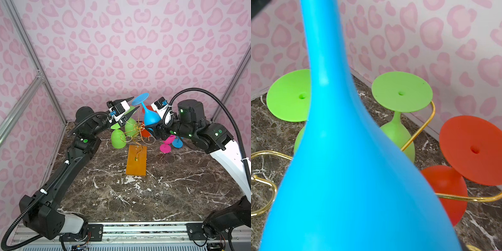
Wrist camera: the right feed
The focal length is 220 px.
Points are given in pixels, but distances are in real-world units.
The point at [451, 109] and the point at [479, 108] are 8 centimeters apart.
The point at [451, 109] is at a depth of 61 centimeters.
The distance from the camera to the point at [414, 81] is 29 centimeters.
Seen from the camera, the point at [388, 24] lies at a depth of 61 centimeters.
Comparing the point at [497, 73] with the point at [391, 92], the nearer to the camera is the point at [391, 92].
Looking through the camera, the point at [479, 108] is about 55 centimeters away.
